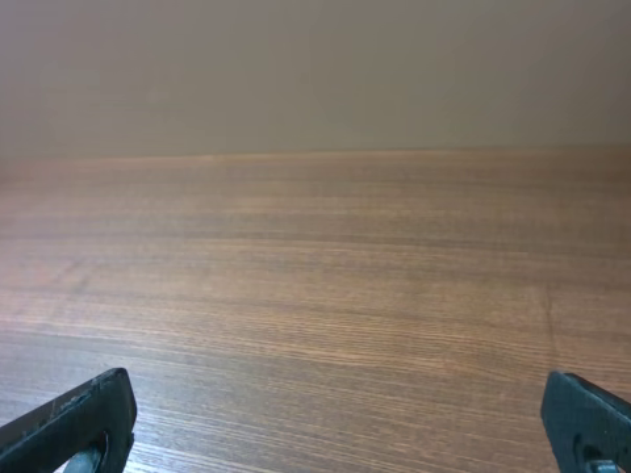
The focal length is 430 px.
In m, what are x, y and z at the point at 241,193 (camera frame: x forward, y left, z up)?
(0.565, 0.095, 0.056)

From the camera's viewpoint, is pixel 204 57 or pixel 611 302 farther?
pixel 204 57

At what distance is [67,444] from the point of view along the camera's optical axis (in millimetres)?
76

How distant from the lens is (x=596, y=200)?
426 mm

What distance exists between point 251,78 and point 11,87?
42.3 centimetres

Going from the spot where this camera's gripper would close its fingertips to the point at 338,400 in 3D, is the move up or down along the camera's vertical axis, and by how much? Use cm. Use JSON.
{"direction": "down", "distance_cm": 7.6}

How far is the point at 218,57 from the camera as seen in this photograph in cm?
59.7

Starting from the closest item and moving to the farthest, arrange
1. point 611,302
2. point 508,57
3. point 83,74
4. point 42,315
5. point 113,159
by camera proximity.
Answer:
point 611,302 < point 42,315 < point 508,57 < point 83,74 < point 113,159

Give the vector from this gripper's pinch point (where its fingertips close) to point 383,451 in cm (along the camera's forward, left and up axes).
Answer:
(15.9, -3.4, -9.5)

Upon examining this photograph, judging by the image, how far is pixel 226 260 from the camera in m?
0.445

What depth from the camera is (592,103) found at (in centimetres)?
49.8

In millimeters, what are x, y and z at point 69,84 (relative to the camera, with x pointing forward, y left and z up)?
(691, 382, 237)

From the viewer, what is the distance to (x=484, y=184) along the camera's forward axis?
19.20 inches

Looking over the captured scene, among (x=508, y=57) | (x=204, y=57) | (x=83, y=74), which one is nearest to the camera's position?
(x=508, y=57)

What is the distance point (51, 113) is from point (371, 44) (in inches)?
21.45

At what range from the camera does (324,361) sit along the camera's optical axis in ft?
1.040

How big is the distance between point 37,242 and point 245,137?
0.999 feet

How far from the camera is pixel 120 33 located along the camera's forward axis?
61.6cm

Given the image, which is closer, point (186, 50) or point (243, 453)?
point (243, 453)

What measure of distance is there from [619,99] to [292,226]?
0.425 metres

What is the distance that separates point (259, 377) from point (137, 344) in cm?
11.9

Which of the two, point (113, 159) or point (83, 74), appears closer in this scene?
point (83, 74)

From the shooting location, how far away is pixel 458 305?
340 mm

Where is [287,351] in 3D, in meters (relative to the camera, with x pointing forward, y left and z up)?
(0.332, 0.021, -0.089)

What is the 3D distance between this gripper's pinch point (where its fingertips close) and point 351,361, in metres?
0.226

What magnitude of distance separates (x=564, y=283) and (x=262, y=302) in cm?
25.9

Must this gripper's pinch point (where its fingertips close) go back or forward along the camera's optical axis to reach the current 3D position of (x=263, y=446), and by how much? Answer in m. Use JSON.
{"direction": "forward", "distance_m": 0.176}
